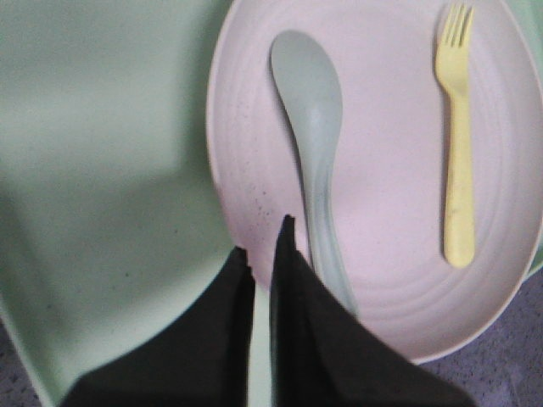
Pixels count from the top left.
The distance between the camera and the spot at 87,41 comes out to 0.166 m.
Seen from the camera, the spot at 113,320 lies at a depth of 0.168 m.
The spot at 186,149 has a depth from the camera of 0.182 m.
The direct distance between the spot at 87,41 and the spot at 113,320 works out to 0.111 m.
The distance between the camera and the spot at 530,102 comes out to 0.268 m.
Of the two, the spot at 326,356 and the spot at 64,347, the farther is the spot at 64,347.
